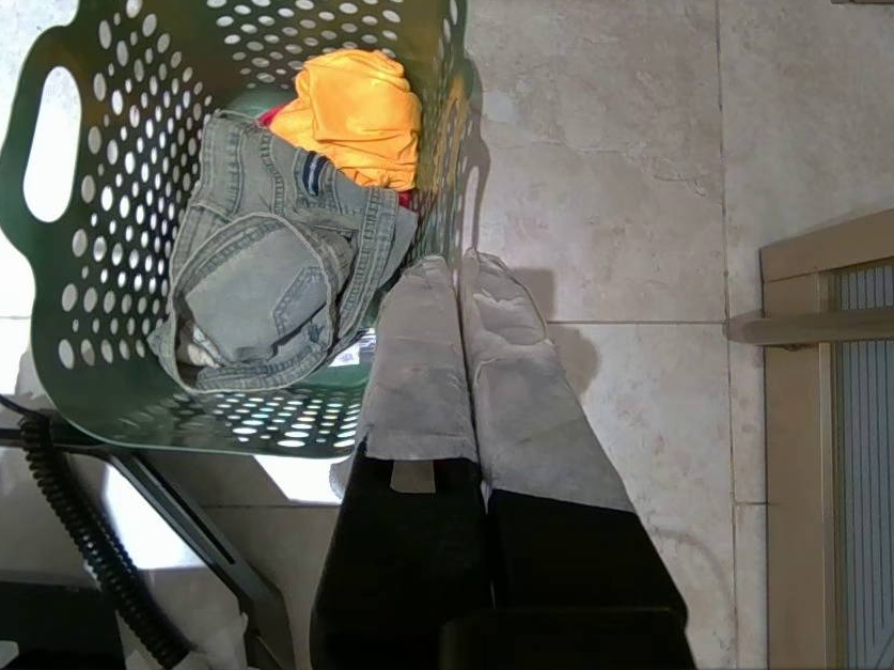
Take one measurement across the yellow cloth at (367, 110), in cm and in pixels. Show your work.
Actual size ≈ 11.1 cm
Edge pixels: (335, 165), (396, 62)
Apparent size = √((396 − 335)² + (165 − 62)²) = 120 px
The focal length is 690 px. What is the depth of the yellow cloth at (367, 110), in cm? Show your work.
Distance from the camera = focal length × actual size / apparent size = 690 × 11.1 / 120 = 63.8 cm
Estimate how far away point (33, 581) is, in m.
0.485
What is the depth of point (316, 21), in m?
0.618
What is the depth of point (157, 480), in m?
0.541
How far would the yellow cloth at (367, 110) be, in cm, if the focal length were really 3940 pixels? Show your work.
Distance from the camera = focal length × actual size / apparent size = 3940 × 11.1 / 120 = 364.4 cm
